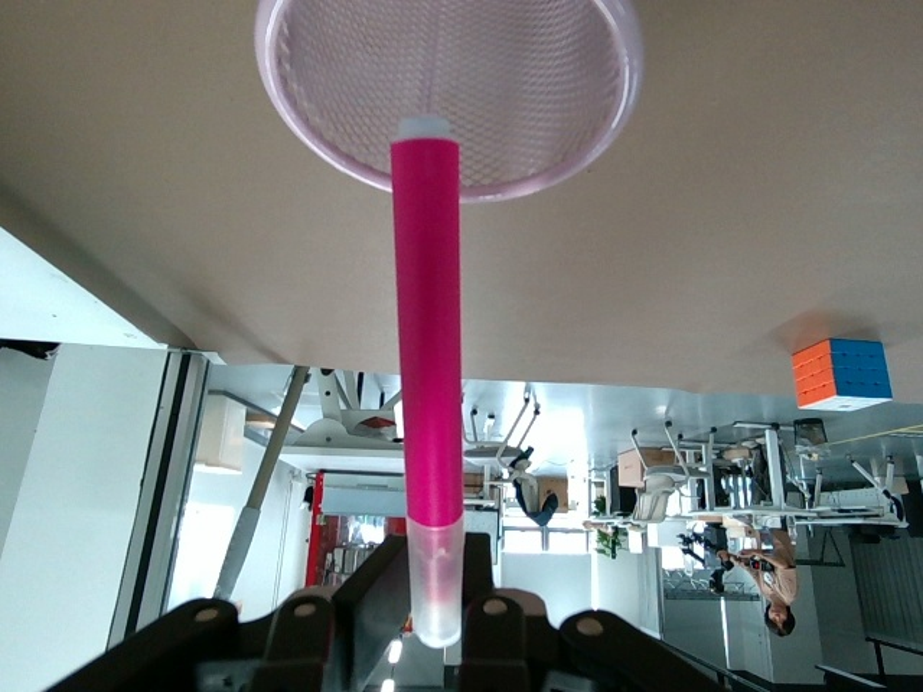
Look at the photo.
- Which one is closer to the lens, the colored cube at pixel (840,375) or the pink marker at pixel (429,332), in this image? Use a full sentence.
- In this photo, of the colored cube at pixel (840,375) and the pink marker at pixel (429,332), the one closer to the camera is the pink marker.
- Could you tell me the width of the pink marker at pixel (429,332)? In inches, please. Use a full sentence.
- For the pink marker at pixel (429,332), the width is 0.6 inches.
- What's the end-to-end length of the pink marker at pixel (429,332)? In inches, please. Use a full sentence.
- Tip to tip, the pink marker at pixel (429,332) measures about 5.2 inches.
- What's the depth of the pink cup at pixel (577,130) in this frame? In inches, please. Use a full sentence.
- From the lens, the pink cup at pixel (577,130) is about 6.0 inches away.
